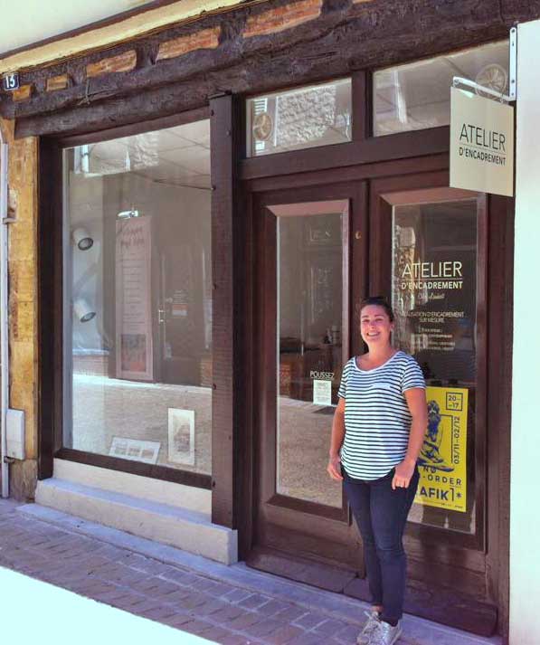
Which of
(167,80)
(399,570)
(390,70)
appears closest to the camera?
(399,570)

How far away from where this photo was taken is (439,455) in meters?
3.98

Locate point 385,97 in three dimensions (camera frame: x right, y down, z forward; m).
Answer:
(0.71, -1.38, 4.21)

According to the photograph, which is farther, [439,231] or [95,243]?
[95,243]

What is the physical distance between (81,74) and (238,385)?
2.85 meters

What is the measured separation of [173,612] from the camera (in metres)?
4.01

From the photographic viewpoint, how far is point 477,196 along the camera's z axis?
151 inches

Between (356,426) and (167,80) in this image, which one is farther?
(167,80)

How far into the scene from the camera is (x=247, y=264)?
478 cm

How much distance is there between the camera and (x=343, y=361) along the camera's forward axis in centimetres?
441

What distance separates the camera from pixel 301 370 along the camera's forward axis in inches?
184

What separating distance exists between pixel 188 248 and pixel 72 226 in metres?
1.27

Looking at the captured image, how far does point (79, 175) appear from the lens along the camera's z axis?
618cm

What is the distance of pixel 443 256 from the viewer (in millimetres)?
3990

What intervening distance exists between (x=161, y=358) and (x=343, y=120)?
2616mm

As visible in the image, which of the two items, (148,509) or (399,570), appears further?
(148,509)

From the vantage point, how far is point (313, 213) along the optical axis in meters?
4.52

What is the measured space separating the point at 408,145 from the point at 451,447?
5.78ft

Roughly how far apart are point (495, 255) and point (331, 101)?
1515 mm

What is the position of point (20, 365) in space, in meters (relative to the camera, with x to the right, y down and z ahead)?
(-2.22, 0.39, 6.11)

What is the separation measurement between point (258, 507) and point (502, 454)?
184 cm

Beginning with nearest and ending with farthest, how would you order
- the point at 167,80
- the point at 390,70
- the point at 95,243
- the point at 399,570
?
the point at 399,570 → the point at 390,70 → the point at 167,80 → the point at 95,243

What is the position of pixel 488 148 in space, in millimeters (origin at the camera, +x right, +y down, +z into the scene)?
(1070, -849, 3359)
